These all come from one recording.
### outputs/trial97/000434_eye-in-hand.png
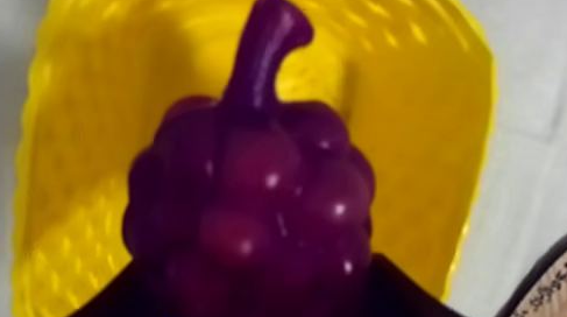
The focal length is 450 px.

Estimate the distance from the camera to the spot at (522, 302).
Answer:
around 310 mm
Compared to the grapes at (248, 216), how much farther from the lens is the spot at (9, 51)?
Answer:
around 158 mm
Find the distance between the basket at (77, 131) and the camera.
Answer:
around 204 mm
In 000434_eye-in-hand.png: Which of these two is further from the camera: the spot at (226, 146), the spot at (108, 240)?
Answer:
the spot at (108, 240)
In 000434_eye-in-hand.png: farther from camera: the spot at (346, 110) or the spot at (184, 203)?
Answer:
the spot at (346, 110)
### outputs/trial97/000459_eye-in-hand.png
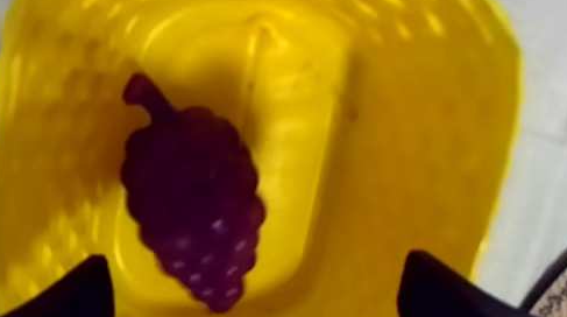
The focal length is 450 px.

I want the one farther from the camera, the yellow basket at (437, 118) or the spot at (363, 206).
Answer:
the spot at (363, 206)
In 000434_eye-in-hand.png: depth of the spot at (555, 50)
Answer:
around 296 mm
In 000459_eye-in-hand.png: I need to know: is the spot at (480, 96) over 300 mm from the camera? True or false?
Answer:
false
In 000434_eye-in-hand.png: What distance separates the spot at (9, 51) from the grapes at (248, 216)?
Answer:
around 251 mm
